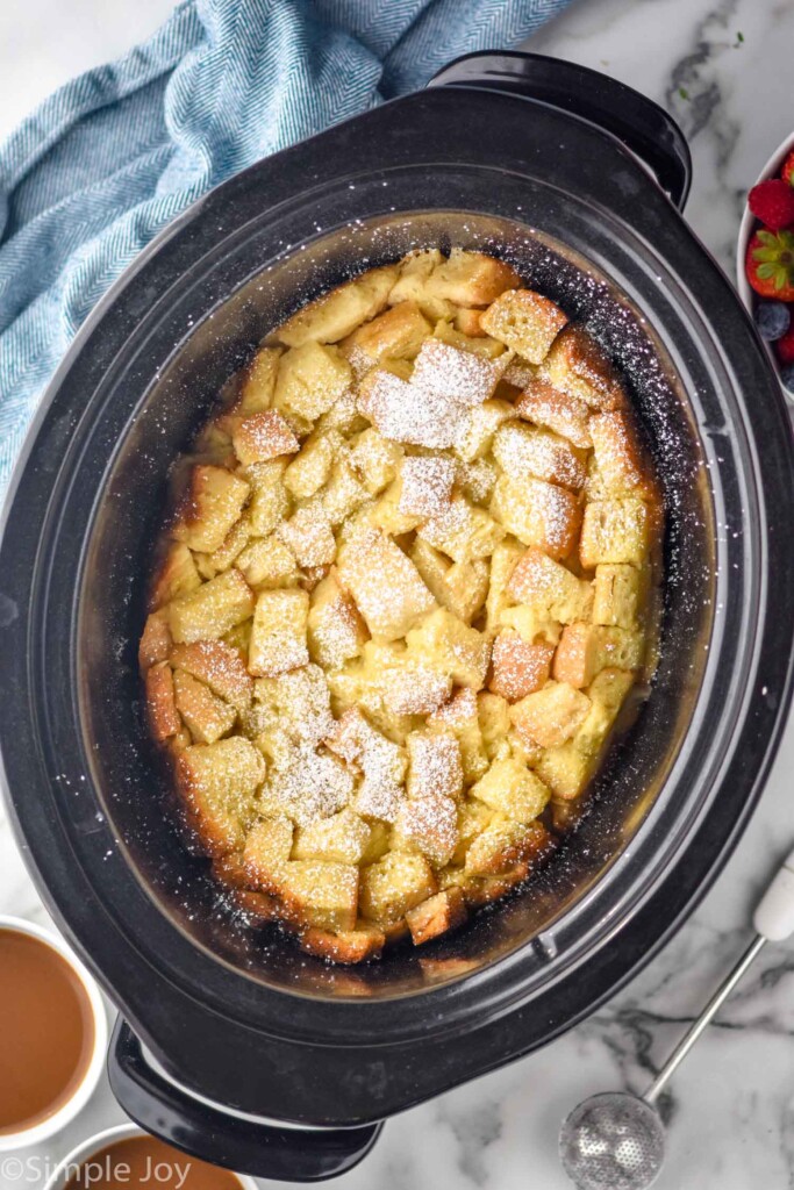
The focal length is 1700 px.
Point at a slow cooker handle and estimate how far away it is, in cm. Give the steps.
Pixel: (584, 105)
Endpoints: (464, 55), (691, 157)
Size in the image = sqrt((691 - 464)^2 + (157 - 55)^2) = 249 px
Physical size ≈ 9.0 cm
Depth = focal length * physical size / size in the image = 1700 * 9.0 / 249 = 61.4 cm
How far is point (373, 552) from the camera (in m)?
0.67
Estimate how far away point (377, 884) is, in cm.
67.0
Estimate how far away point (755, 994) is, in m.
0.73
